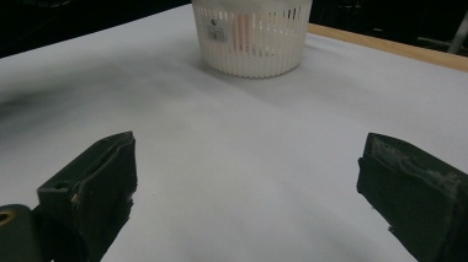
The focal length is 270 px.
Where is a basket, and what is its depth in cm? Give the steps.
Pixel: (255, 39)
Opposite edges: (197, 31), (306, 31)
Apparent span = 306 - 197 = 109 px
Physical span ~ 13.5 cm
Distance from the camera = focal length * physical span / apparent span = 270 * 13.5 / 109 = 33.4 cm
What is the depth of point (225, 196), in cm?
20.7
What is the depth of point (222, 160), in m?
0.237
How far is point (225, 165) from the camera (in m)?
0.232
